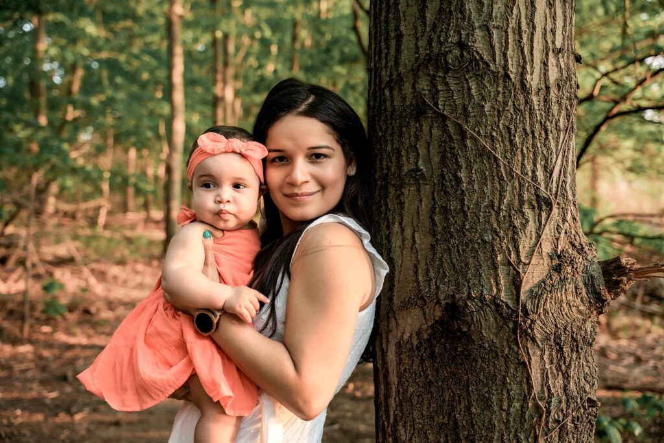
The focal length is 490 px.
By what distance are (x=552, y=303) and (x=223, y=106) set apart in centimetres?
1165

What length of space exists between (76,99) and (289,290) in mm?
8597

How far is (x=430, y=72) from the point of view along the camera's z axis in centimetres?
155

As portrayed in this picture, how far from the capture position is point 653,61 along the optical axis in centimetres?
249

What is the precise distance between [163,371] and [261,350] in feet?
1.35

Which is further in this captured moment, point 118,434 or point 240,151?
point 118,434

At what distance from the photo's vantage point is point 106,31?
35.7 feet

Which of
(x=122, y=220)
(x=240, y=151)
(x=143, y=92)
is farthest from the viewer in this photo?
(x=122, y=220)

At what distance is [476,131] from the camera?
1.48 meters

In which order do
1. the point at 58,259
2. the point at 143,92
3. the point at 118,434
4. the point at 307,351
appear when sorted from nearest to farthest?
1. the point at 307,351
2. the point at 118,434
3. the point at 58,259
4. the point at 143,92

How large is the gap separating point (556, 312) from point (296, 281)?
777mm

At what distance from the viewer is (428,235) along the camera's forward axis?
1.54 m

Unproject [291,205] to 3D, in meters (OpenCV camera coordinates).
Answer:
(-0.14, -0.05, 1.68)

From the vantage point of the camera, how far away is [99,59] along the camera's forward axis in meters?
9.30

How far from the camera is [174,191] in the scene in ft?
29.4

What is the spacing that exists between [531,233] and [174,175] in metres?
8.13

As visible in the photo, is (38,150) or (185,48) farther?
(185,48)

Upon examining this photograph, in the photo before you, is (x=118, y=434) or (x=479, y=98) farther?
(x=118, y=434)

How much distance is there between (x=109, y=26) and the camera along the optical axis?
35.7 feet

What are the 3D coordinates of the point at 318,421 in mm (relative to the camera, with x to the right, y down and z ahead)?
(-51, 767, 1884)

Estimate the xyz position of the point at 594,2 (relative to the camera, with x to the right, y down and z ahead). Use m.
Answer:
(2.37, -1.98, 4.44)

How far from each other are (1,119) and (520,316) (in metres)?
6.30

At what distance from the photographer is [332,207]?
172 cm
